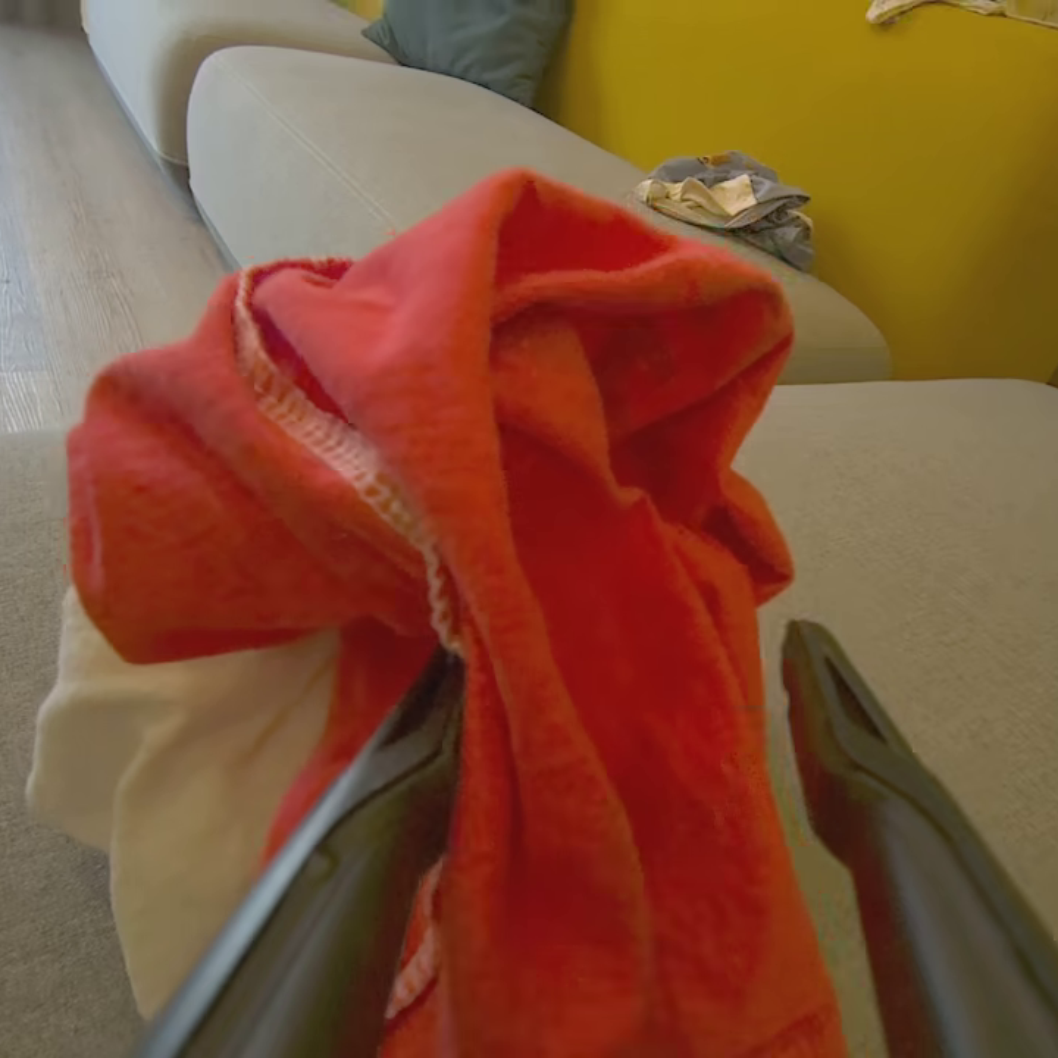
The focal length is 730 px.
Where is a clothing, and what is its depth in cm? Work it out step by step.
Pixel: (719, 193)
Endpoints: (661, 166), (811, 227)
Size in the image = √((811 - 661)² + (227 - 166)²) = 162 px
True size ≈ 18.9 cm
Distance from the camera = focal length · true size / size in the image = 730 · 18.9 / 162 = 85.2 cm
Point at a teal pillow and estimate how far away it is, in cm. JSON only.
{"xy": [484, 41], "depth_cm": 125.4}
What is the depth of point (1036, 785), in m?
0.286
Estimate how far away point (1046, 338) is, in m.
0.944
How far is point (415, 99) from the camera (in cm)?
106.4
